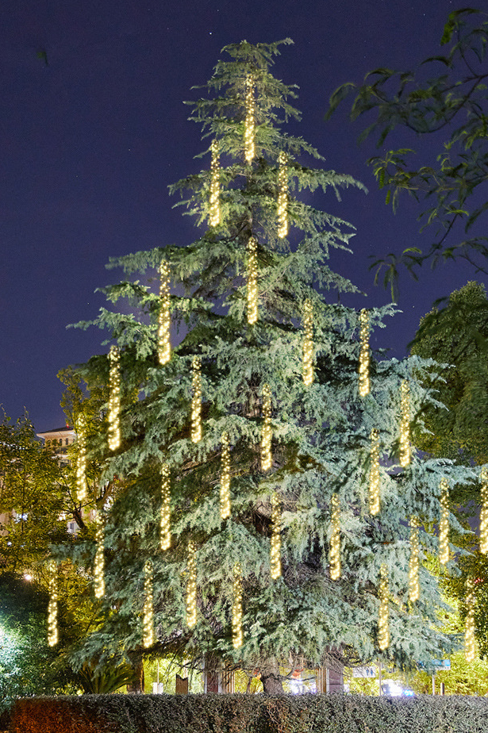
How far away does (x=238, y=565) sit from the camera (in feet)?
50.4

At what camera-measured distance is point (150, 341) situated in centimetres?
1698

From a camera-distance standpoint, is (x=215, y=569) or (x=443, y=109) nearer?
(x=443, y=109)

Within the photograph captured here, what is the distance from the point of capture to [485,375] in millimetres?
14814

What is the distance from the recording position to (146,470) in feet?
59.0

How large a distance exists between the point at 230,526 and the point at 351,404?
3.70 m

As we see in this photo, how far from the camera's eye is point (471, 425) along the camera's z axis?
57.7ft

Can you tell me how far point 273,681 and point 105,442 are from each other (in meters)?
5.59

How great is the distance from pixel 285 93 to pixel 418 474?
27.9ft

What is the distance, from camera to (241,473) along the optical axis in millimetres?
16859

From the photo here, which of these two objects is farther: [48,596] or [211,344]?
[48,596]

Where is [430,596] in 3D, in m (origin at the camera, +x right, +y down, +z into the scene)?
(3.54, 4.36, 16.23)

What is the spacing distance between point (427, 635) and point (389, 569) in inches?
53.1

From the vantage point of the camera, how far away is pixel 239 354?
16487mm

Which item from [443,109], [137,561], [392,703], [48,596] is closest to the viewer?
[443,109]

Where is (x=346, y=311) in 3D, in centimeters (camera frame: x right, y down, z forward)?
(208, -112, 1744)

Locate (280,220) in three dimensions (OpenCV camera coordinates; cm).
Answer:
(64, -254, 1497)

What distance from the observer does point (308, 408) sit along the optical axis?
54.1 ft

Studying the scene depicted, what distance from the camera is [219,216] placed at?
645 inches

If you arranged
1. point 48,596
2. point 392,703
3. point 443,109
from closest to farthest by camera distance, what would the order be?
point 443,109, point 392,703, point 48,596

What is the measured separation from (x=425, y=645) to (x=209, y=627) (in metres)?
3.94

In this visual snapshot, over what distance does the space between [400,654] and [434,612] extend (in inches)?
52.6

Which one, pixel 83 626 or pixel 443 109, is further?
pixel 83 626
